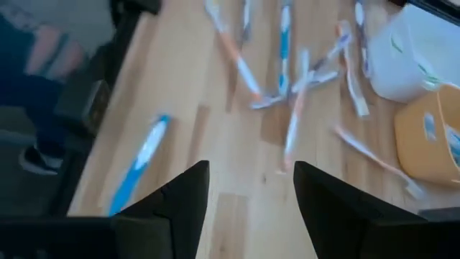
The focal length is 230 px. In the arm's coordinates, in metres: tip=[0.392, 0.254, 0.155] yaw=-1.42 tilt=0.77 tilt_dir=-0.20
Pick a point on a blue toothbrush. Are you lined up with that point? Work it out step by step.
Blue toothbrush: at (140, 162)
Spot straight below the gripper: (192, 196)
Gap right in the image ~ -0.058 m
Gap up in the image ~ 0.031 m
Image right, in the arm's axes = (cos(yaw), sin(yaw)) = (cos(-1.42), sin(-1.42)) = (0.150, -0.989)
Image up, in the arm's axes = (-sin(yaw), cos(yaw)) = (0.989, 0.150)
Move = gap right * image right + gap up * image up = -0.058 * (0.150, -0.989) + 0.031 * (0.989, 0.150) = (0.022, 0.062) m
Target = tip + move = (0.392, 0.254) + (0.022, 0.062) = (0.414, 0.316) m
Distance to move = sqrt(0.022**2 + 0.062**2) = 0.066 m
Lined up (within 0.02 m)? 0.066 >= 0.02, so no
